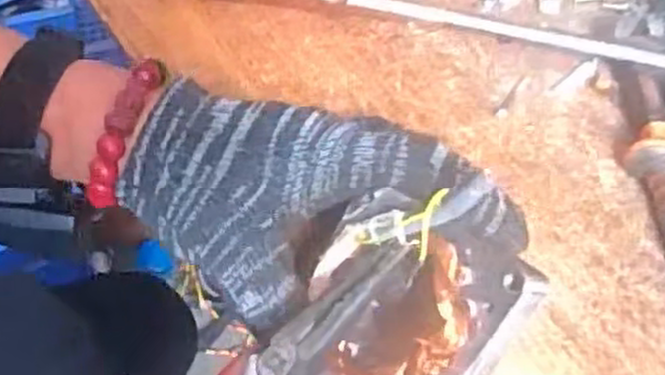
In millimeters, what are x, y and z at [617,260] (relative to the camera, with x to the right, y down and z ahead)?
(126, 34, 381)

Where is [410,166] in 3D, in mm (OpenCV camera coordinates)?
(28, -8, 302)

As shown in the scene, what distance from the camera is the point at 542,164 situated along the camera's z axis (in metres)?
0.410

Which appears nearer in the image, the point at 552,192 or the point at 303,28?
the point at 552,192

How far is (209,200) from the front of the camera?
0.304 m

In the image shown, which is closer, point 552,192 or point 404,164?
point 404,164

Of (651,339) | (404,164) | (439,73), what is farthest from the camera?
(439,73)

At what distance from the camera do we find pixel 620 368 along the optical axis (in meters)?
0.347

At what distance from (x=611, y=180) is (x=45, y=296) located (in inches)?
14.46

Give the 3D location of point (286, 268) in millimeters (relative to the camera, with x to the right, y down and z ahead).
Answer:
(-18, 32, 310)

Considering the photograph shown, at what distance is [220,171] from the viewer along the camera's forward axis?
30.4 cm

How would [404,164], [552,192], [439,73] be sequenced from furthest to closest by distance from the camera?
[439,73] → [552,192] → [404,164]

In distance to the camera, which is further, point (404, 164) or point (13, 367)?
point (13, 367)

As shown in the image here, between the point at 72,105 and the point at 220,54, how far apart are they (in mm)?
135

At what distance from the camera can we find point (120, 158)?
318mm

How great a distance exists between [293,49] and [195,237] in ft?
0.545

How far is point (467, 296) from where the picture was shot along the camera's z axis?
11.24 inches

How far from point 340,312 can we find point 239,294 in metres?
0.047

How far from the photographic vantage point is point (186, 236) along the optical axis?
0.309 m

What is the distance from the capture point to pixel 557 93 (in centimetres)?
43.8

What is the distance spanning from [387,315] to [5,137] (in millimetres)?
173

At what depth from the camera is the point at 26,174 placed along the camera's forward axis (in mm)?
323

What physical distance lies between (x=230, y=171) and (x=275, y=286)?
0.156 ft
